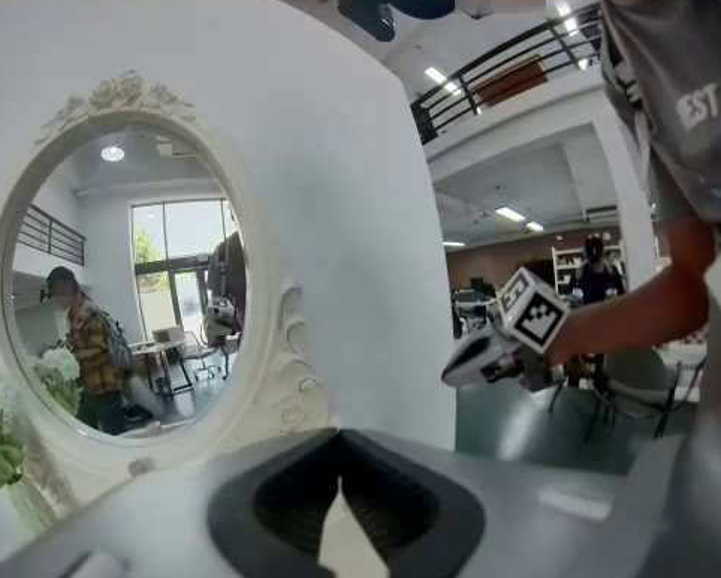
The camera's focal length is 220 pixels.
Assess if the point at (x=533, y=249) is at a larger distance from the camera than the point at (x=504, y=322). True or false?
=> true
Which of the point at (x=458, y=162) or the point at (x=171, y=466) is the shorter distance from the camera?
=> the point at (x=171, y=466)
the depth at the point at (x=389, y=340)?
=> 60.2 cm
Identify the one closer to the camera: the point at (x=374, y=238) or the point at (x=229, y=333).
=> the point at (x=229, y=333)
